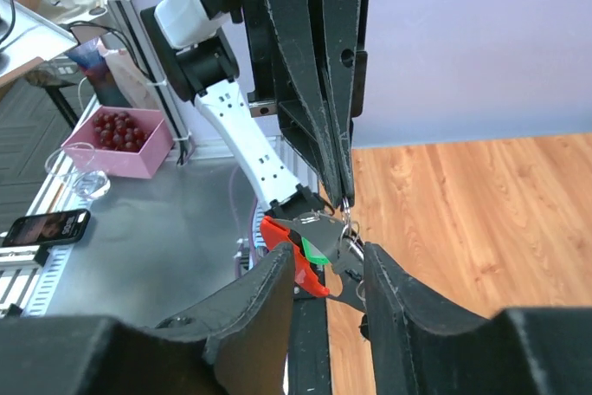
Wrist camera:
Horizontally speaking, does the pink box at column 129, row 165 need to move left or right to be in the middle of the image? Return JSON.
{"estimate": "right"}
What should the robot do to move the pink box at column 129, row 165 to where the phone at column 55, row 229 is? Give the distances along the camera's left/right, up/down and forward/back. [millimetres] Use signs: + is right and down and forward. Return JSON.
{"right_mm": -112, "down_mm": 128, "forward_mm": -56}
